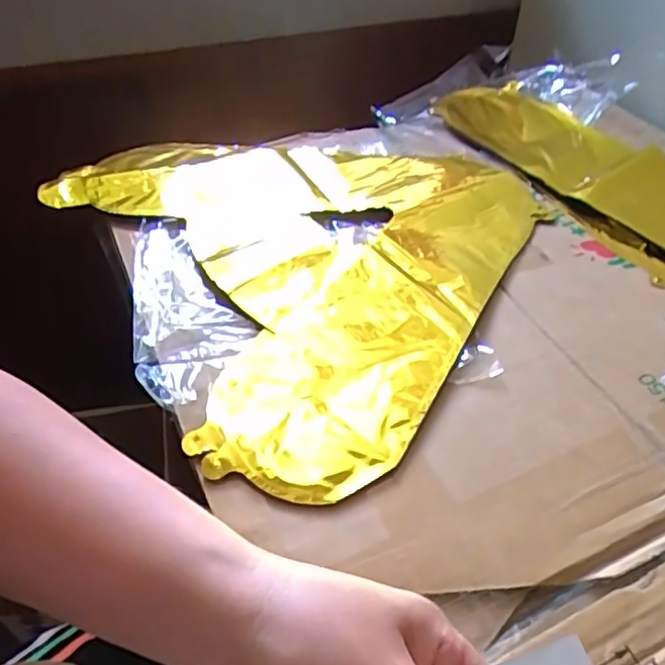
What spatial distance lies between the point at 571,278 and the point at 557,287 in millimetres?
20

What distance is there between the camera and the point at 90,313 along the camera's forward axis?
599 mm

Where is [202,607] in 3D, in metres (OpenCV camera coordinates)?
(-0.046, 0.097, 0.215)

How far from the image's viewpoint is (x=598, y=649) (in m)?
0.282

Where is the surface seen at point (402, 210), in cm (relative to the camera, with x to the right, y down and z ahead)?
(6.0, -10.3, 52.0)

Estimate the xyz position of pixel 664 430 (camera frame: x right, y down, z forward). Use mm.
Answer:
(202, 59, 372)

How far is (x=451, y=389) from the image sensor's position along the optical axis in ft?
1.277

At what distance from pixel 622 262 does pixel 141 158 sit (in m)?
0.443

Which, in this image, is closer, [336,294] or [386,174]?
[336,294]

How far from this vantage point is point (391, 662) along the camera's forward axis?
0.686 ft

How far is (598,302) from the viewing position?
461 mm

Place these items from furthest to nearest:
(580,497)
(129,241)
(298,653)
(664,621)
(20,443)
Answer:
(129,241) > (580,497) > (664,621) > (20,443) > (298,653)

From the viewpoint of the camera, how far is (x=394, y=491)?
333 millimetres

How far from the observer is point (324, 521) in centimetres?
32.1

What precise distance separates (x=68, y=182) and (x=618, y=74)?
24.04 inches

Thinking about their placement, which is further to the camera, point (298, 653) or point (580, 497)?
point (580, 497)

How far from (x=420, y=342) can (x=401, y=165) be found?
0.248 metres

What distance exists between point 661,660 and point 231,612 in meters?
0.203

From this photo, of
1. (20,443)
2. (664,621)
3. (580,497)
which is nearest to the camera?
(20,443)

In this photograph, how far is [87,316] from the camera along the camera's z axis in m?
0.603

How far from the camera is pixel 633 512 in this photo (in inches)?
13.04

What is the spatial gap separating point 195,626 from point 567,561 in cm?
19.3

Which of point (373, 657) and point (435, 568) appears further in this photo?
point (435, 568)
